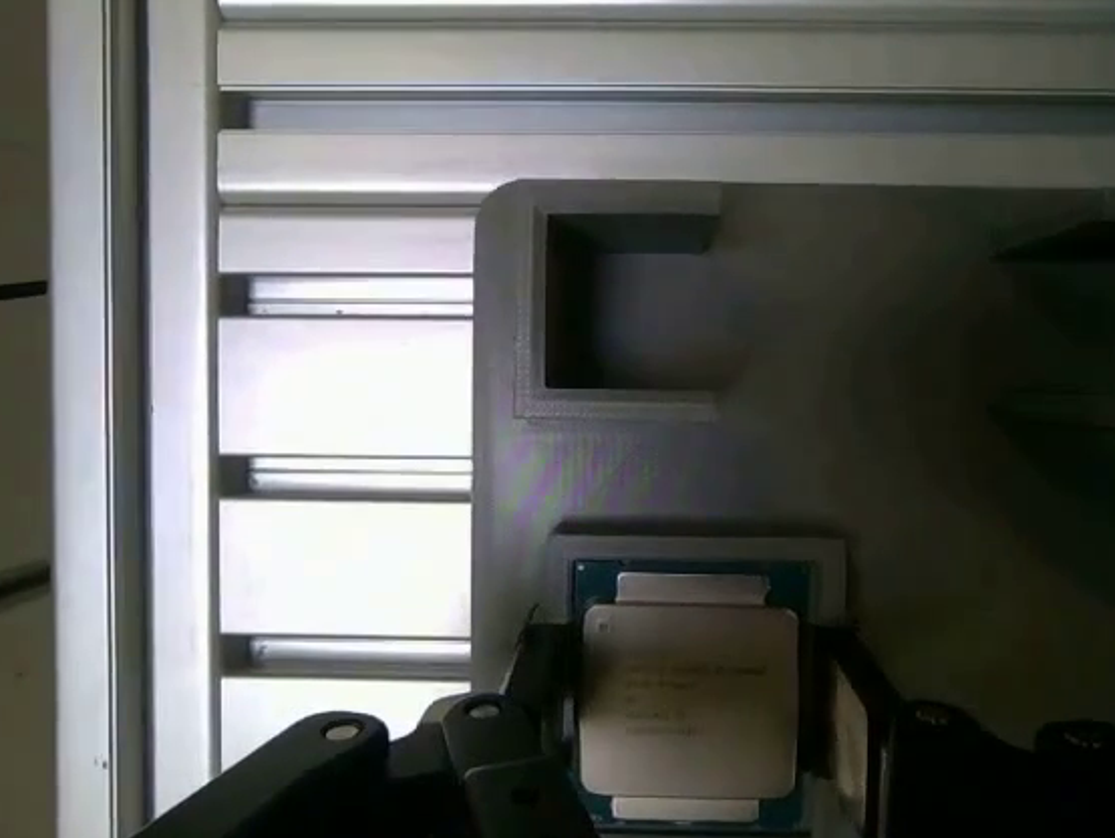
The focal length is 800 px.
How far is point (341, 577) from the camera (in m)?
0.174
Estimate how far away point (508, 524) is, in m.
0.165
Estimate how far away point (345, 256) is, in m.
0.171
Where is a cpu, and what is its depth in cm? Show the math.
Location: (691, 689)
Endpoints: (699, 538), (699, 828)
Apparent size = 828 − 538 = 290 px
Real size ≈ 5.8 cm
Depth = focal length × real size / apparent size = 800 × 5.8 / 290 = 16.0 cm
